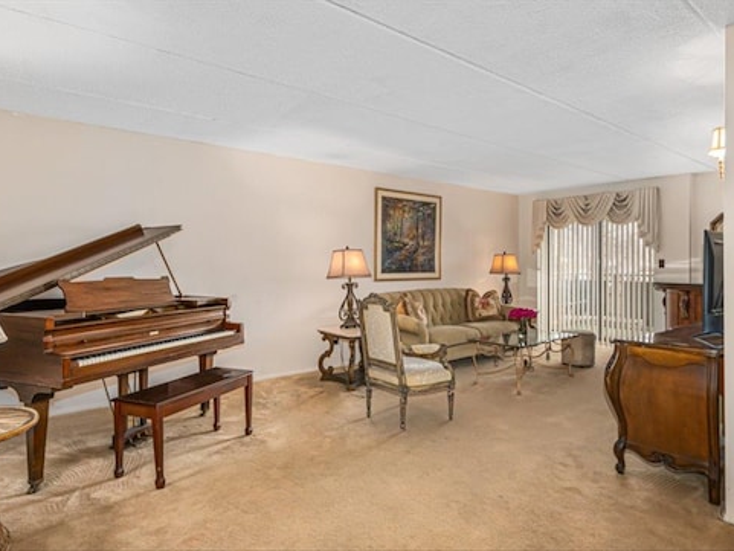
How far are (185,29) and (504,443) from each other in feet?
10.2

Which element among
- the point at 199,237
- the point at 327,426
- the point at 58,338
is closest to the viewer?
the point at 58,338

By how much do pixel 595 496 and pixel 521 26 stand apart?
243 cm

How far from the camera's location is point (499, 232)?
792 centimetres

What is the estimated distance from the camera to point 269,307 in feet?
17.6

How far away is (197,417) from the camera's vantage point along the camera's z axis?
4052 millimetres

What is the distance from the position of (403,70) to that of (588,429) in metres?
2.84

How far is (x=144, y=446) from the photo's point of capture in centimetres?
346

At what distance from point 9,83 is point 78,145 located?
0.92 metres

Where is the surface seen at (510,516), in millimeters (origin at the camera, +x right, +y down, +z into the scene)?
(700, 1171, 2348)

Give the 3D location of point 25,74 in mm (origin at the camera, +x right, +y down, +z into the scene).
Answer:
(-2099, -1243, 3177)

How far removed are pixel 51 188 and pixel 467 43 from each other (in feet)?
11.5

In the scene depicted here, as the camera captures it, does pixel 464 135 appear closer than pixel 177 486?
No

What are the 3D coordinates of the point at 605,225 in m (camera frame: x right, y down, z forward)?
(3.56, -0.75, 7.12)

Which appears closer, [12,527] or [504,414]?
[12,527]

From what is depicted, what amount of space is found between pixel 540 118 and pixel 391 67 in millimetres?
1569

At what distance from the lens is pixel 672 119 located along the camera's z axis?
3836 millimetres

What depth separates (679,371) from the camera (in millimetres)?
2486

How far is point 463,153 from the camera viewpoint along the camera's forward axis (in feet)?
16.8

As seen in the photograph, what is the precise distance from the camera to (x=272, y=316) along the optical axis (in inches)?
212

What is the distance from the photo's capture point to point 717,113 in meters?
3.65

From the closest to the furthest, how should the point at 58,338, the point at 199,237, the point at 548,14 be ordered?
the point at 548,14 < the point at 58,338 < the point at 199,237

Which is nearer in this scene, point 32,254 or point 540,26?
point 540,26
